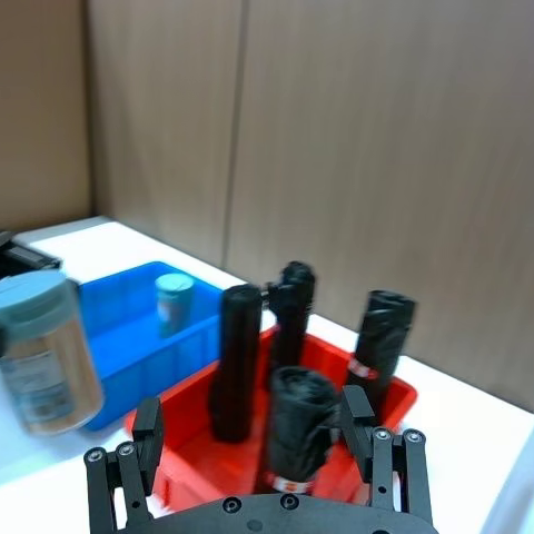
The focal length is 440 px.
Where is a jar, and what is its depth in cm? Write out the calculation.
Position in the image: (47, 372)
Edges: (13, 275), (78, 426)
Size in the image = √((78 - 13)² + (426 - 275)²) = 164 px
Physical size ≈ 9.0 cm
Distance = focal length × physical size / size in the image = 440 × 9.0 / 164 = 24.1 cm
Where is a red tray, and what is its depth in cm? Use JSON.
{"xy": [183, 475], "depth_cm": 32.8}
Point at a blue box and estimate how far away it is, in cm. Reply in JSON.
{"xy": [140, 364], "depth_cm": 45.0}
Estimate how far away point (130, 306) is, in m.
0.630
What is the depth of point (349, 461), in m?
0.434
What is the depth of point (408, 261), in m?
0.582
